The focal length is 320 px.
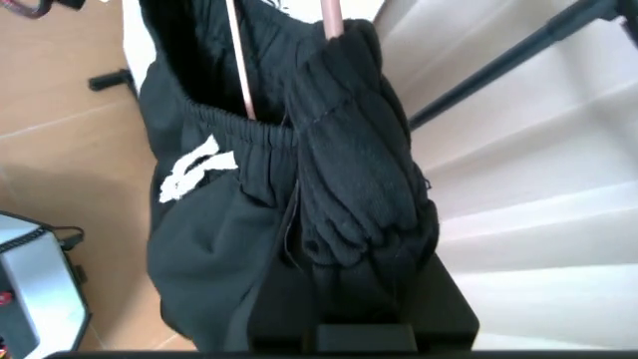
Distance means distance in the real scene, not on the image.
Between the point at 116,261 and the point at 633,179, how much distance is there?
1307 millimetres

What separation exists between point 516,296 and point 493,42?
58.1cm

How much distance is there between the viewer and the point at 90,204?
1068 mm

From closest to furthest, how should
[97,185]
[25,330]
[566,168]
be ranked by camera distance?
[566,168] → [25,330] → [97,185]

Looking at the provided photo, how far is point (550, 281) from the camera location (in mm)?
667

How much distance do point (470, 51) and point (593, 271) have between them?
46.4 cm

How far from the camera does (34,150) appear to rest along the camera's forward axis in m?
1.039

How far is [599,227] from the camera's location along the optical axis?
21.37 inches

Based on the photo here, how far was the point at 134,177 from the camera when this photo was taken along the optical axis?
3.814 ft

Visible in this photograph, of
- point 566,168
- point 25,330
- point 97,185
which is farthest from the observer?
point 97,185

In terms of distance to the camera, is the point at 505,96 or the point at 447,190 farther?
the point at 447,190

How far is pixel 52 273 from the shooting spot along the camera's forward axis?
761 mm

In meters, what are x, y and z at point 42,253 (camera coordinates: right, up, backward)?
(-0.659, -0.173, -0.761)

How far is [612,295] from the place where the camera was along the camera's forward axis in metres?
0.563

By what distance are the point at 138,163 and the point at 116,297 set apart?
470mm

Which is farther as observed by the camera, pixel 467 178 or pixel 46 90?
pixel 46 90

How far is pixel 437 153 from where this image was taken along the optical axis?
802 millimetres

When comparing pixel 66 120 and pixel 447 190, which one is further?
pixel 66 120

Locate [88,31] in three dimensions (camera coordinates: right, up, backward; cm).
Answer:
(-90.0, 59.3, -124.6)

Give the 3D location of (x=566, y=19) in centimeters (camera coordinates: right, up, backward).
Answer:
(19.8, 12.9, -25.0)

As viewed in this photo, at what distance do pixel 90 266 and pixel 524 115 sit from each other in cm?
125.5

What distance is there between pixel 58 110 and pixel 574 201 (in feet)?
4.908

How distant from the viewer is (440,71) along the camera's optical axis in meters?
0.673
